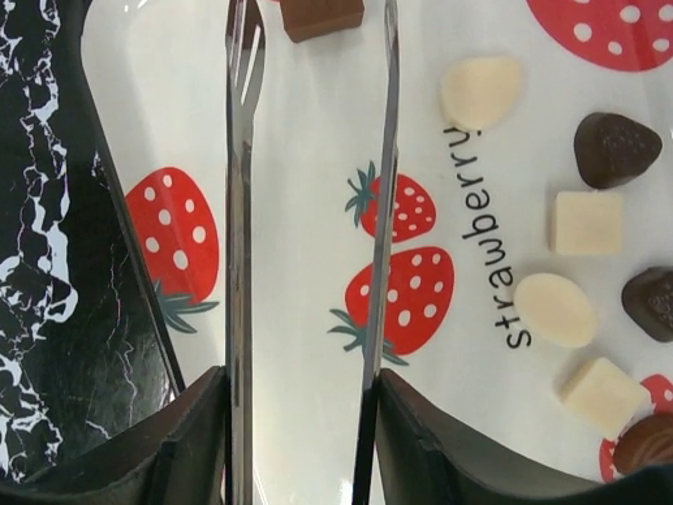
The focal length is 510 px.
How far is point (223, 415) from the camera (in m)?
0.131
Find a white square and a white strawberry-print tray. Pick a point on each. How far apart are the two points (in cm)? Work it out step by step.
White square: at (589, 228), depth ~ 21.4 cm
White strawberry-print tray: at (475, 193), depth ~ 23.5 cm
Difference across the image ~ 4.6 cm
Depth difference = 23.5 - 21.4 = 2.1 cm
Total distance = sqrt(difference across the image**2 + depth difference**2) = sqrt(4.6**2 + 2.1**2) = 5.1 cm
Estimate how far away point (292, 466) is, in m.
0.253
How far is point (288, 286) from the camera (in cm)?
24.8
